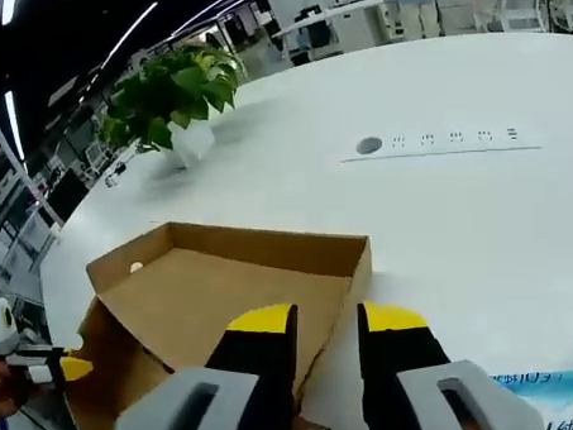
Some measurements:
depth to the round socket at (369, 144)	0.367 meters
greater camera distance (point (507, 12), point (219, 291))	Point (507, 12)
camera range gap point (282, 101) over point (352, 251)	0.449 meters
